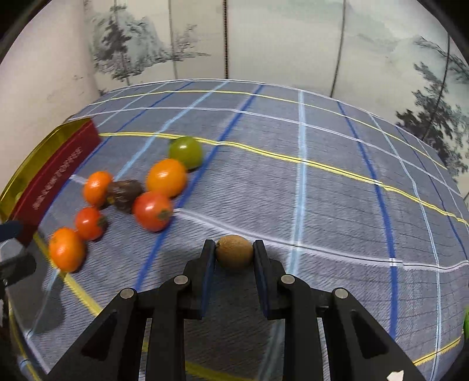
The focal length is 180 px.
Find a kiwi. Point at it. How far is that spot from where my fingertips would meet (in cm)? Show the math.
Where the fingertips would meet: at (234, 248), depth: about 12.9 cm
Kiwi: at (234, 251), depth: about 10.6 cm
Ahead = object depth - fingertip depth = 10.6 - 12.9 = -2.3 cm
Right of the fingertips: about 0.0 cm
Down from the fingertips: about -0.5 cm
Total distance = sqrt(ahead^2 + right^2 + down^2) = sqrt((-2.3)^2 + 0.0^2 + (-0.5)^2) = 2.4 cm
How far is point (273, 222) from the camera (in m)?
0.15
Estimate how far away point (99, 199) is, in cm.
14.0
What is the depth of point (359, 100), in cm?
55.5
